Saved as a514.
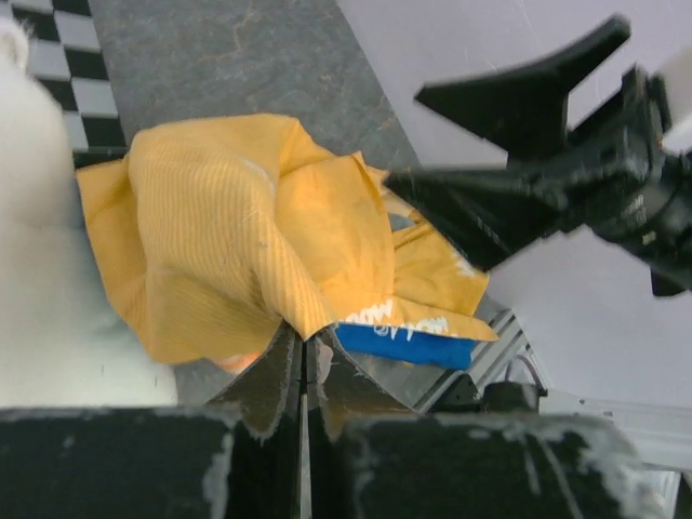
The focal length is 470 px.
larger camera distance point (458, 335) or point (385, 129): point (385, 129)
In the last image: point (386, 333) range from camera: 610 mm
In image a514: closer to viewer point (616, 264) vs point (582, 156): point (582, 156)
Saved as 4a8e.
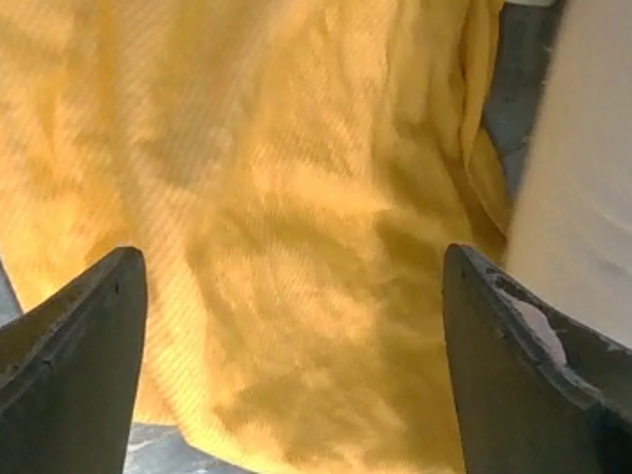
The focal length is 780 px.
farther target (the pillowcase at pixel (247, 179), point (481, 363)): the pillowcase at pixel (247, 179)
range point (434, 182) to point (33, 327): 204 mm
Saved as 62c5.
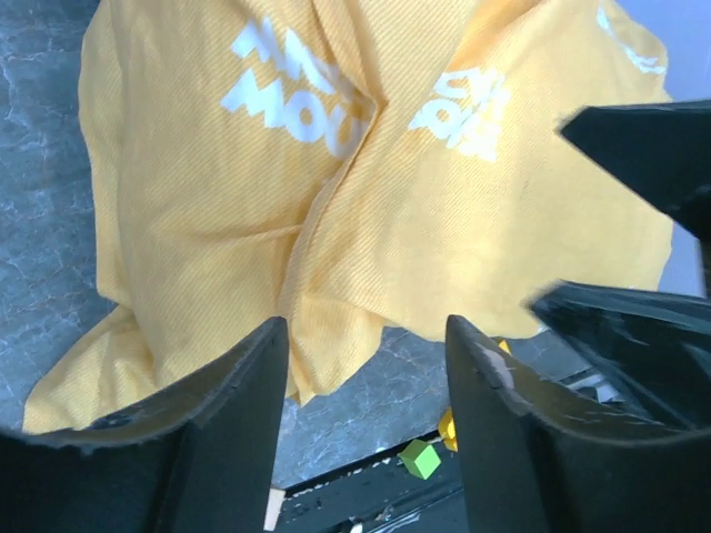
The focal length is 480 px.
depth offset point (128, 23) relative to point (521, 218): -86 mm
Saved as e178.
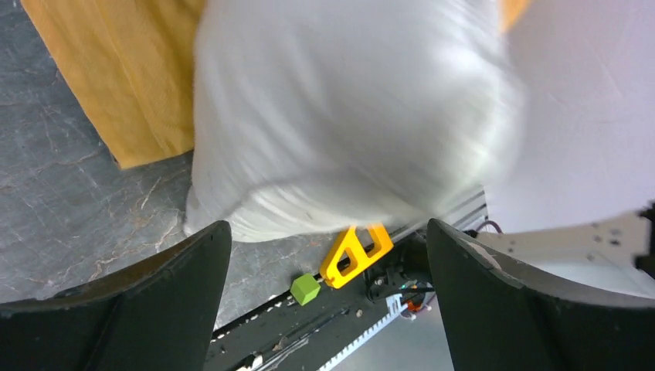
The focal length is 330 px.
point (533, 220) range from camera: 695 mm
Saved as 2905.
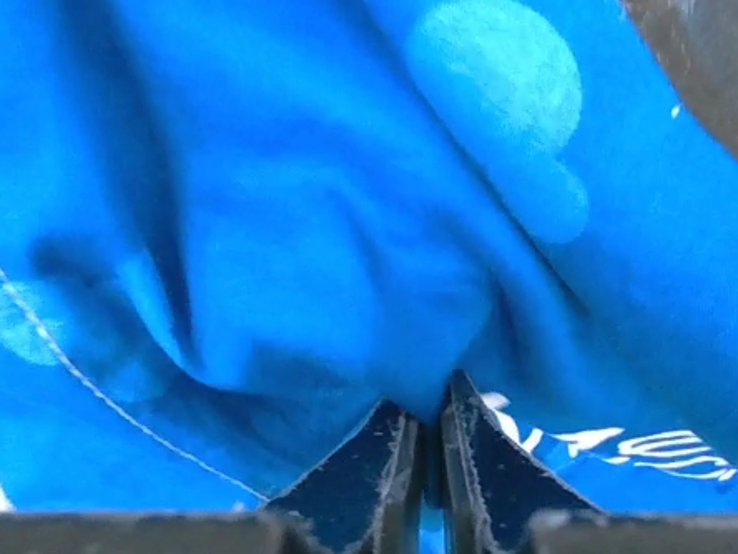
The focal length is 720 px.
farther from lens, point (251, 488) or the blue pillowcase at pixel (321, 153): point (251, 488)
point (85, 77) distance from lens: 116 mm
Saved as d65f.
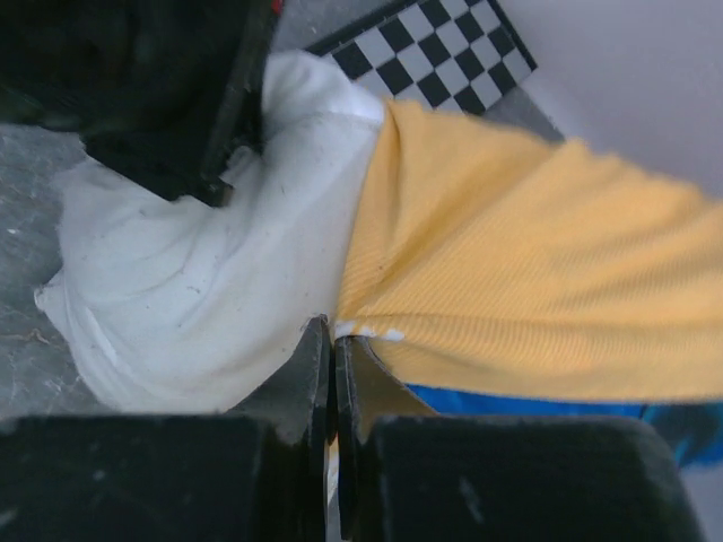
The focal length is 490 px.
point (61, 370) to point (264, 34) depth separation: 192 mm
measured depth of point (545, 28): 620 mm
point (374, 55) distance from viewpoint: 510 mm
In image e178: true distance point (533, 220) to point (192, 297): 752 mm
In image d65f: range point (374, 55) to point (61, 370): 415 mm
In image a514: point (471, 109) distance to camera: 320 mm
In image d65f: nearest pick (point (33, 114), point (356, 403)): point (356, 403)
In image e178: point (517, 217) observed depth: 719 mm
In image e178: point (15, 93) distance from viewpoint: 256 mm
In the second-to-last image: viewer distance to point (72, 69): 115 mm
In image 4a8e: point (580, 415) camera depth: 77 mm
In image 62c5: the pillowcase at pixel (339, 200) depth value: 247 mm
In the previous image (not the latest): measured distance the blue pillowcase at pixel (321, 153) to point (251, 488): 70 mm
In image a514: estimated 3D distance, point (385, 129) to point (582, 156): 595 mm
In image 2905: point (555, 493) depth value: 83 mm
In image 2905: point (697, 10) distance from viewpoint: 106 mm
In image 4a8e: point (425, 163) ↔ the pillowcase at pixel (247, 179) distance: 72 mm
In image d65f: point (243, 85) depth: 167 mm
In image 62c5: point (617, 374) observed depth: 129 mm
